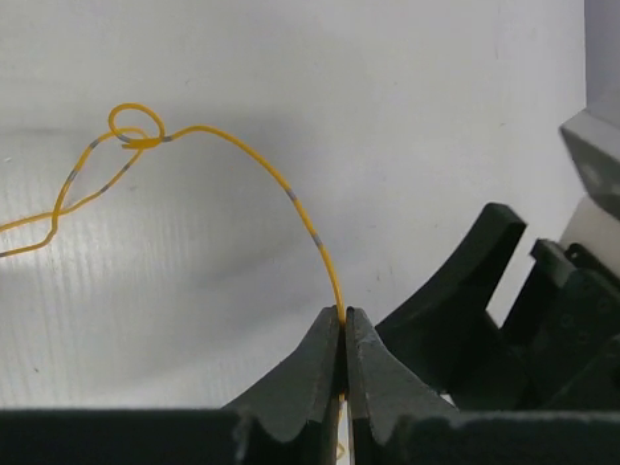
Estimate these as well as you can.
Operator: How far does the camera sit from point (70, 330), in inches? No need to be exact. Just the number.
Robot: 8
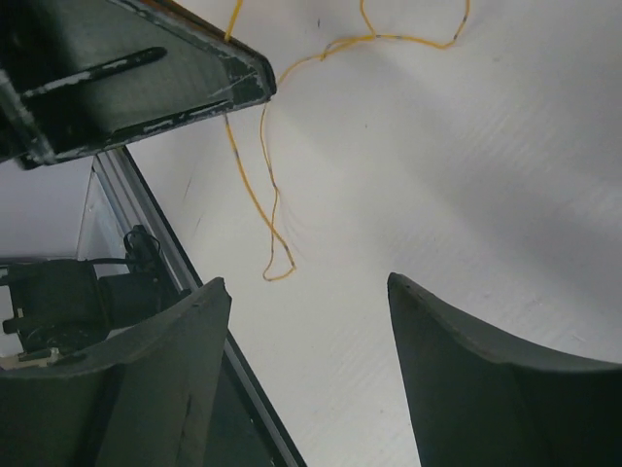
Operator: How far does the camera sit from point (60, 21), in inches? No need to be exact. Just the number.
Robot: 5
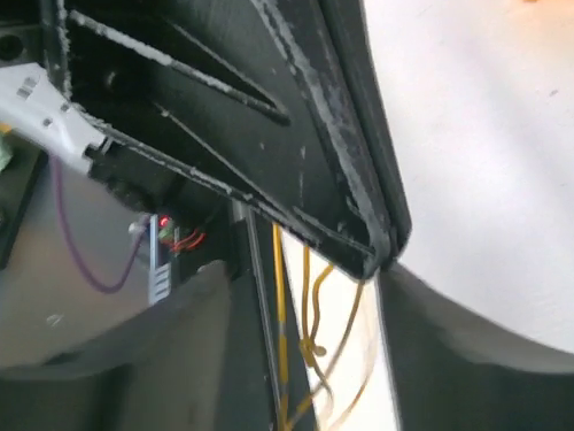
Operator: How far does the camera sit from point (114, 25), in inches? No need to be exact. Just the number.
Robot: 4
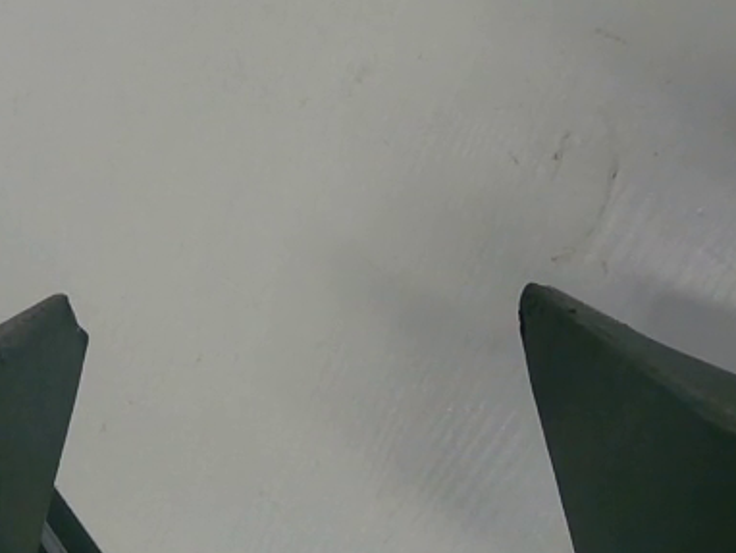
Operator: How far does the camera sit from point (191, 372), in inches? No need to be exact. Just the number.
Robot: 12
